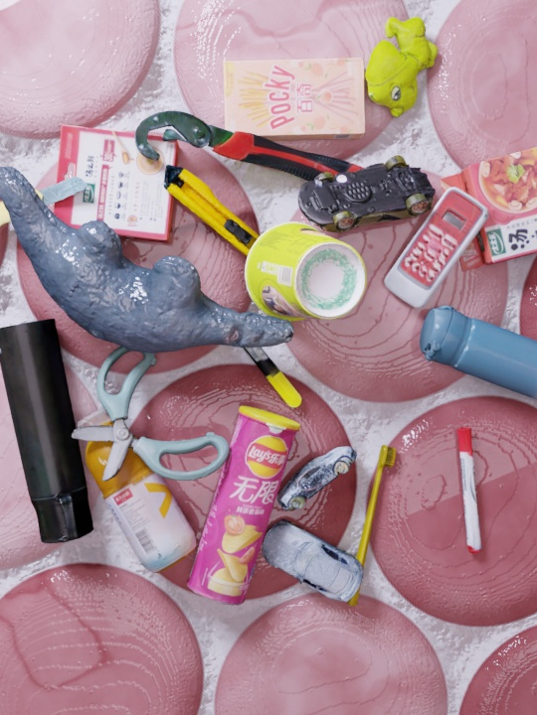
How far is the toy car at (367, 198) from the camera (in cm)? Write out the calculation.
Opposite edges: (300, 208), (430, 181)
Real size across the view ≈ 14.5 cm
Size in the image = √((430 − 300)² + (208 − 181)²) = 133 px
Focal length ≈ 910 px
Distance = focal length × real size / size in the image = 910 × 14.5 / 133 = 99.2 cm
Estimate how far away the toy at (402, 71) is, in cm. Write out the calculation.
Opposite edges: (420, 18), (378, 104)
Real size across the view ≈ 10.7 cm
Size in the image = √((420 − 378)² + (104 − 18)²) = 96 px
Distance = focal length × real size / size in the image = 910 × 10.7 / 96 = 101.4 cm
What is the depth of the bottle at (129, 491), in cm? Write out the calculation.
Opposite edges: (91, 414), (176, 562)
Real size across the view ≈ 19.1 cm
Size in the image = √((176 − 91)² + (562 − 414)²) = 171 px
Distance = focal length × real size / size in the image = 910 × 19.1 / 171 = 101.6 cm
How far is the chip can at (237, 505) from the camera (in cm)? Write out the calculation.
Opposite edges: (271, 412), (211, 599)
Real size across the view ≈ 22.0 cm
Size in the image = √((271 − 211)² + (599 − 412)²) = 196 px
Distance = focal length × real size / size in the image = 910 × 22.0 / 196 = 102.1 cm
